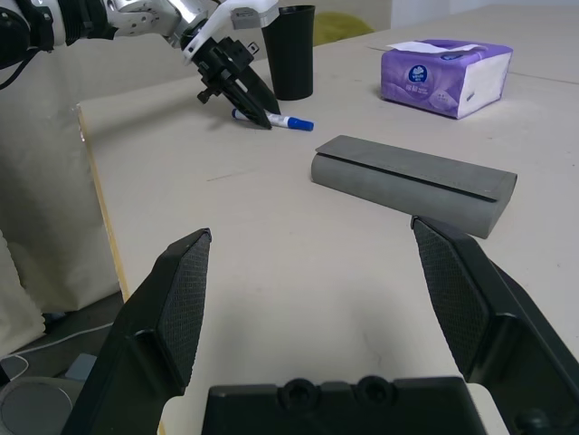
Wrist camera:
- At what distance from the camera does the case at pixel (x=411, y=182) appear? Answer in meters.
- Around 0.268 m.
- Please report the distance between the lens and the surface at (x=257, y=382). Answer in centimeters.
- That's 18.5 cm.
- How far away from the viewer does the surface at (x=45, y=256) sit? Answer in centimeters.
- The surface at (x=45, y=256) sits about 108.2 cm away.
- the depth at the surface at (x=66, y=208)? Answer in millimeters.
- Somewhere near 1051 mm.
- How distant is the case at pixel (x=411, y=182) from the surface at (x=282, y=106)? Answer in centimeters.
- roughly 30.2 cm
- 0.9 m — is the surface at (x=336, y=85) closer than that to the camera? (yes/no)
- yes
